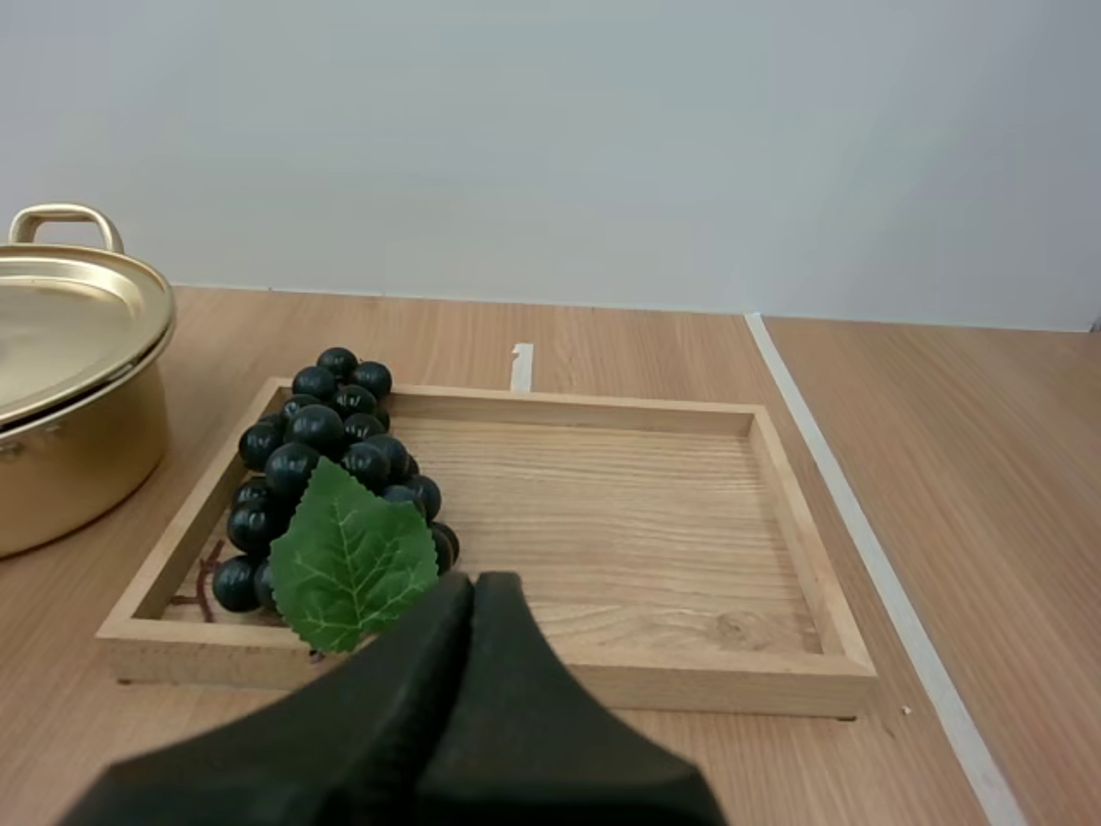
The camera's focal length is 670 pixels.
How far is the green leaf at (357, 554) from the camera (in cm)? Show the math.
True span ≈ 5.0 cm
Opposite edges: (308, 642), (387, 503)
Span in pixels = √((387 - 308)² + (642 - 503)²) = 160 px
Depth = focal length · true span / span in pixels = 670 · 5.0 / 160 = 20.9 cm
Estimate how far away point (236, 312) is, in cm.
45.5
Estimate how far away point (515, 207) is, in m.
0.45
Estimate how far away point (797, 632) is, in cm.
25.6
